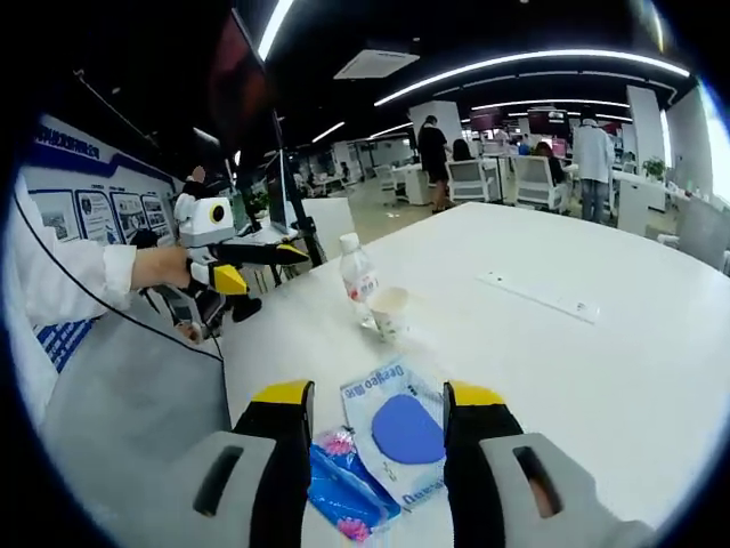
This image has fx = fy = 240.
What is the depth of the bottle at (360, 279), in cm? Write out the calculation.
True span: about 5.7 cm
Edges: (344, 285), (376, 275)
Span in pixels = sqrt((376 - 344)^2 + (285 - 275)^2) = 34 px
Distance from the camera = focal length * true span / span in pixels = 240 * 5.7 / 34 = 40.2 cm
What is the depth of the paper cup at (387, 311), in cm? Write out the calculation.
True span: about 8.8 cm
Edges: (387, 288), (387, 340)
Span in pixels = 340 - 288 = 52 px
Distance from the camera = focal length * true span / span in pixels = 240 * 8.8 / 52 = 40.6 cm
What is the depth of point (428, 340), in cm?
38.8
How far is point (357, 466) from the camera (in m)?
0.213
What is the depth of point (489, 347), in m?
0.335
